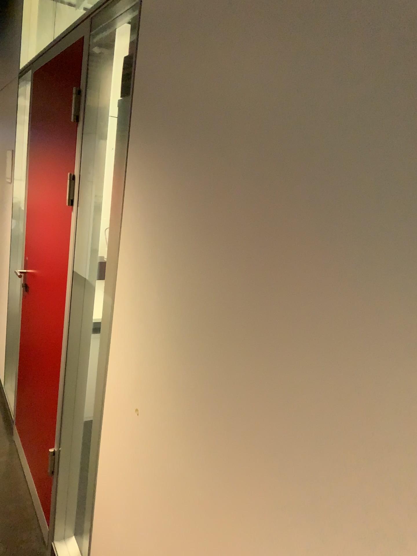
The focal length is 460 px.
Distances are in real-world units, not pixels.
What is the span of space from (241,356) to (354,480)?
28 cm

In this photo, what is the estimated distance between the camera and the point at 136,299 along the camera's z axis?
46.9 inches

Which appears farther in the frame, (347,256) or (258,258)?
(258,258)

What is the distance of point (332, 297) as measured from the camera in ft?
2.02

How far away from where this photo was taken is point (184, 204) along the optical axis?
979 millimetres

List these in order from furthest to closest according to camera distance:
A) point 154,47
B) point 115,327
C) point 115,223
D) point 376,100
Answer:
point 115,223
point 115,327
point 154,47
point 376,100

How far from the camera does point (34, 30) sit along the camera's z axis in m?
2.80

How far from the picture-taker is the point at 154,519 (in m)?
1.08

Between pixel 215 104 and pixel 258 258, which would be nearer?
pixel 258 258

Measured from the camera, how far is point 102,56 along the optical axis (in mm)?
1636

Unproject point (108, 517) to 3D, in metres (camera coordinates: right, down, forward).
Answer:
(-0.29, 0.72, 1.36)

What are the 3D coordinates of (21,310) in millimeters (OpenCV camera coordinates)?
(-1178, 245, 2926)

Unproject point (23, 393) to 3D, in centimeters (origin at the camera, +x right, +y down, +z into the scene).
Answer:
(-94, 62, 237)

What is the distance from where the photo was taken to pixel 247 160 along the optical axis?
785 mm

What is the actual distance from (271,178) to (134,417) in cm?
76

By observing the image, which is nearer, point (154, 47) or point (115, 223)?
point (154, 47)

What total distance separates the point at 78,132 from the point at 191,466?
1247 mm

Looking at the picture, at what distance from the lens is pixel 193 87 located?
95cm

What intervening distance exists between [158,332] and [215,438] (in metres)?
0.30

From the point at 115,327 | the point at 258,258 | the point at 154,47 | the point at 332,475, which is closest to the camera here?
the point at 332,475

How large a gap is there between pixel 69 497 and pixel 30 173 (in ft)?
4.89

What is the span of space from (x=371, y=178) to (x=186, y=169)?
0.49 m

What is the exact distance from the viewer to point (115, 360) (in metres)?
1.34
